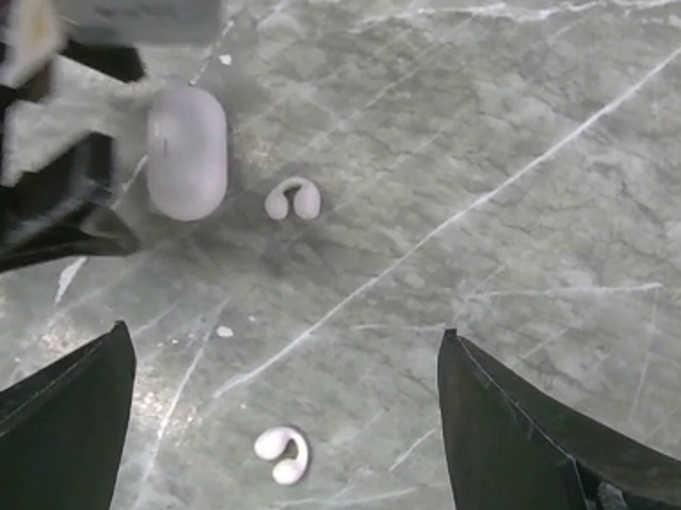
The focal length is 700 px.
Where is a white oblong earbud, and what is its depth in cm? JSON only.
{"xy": [271, 445], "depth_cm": 33.5}
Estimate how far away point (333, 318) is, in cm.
35.0
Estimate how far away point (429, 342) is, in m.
0.345
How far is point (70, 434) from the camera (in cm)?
11.1
